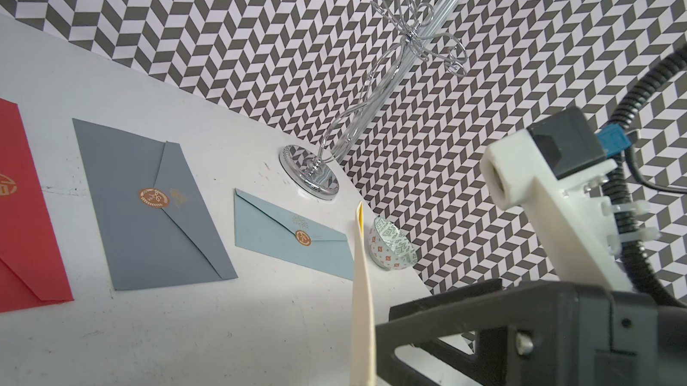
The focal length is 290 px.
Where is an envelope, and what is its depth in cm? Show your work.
Pixel: (164, 248)
Opposite edges: (95, 213), (198, 187)
Apparent size = √((198 - 95)² + (213 - 187)²) = 106 px
Real size ≈ 11.9 cm
Depth = focal length · real size / apparent size = 290 · 11.9 / 106 = 32.6 cm
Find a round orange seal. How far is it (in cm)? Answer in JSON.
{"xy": [152, 196], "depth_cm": 33.2}
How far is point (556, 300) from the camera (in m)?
0.098
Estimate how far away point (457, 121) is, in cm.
71.1
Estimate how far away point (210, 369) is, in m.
0.253
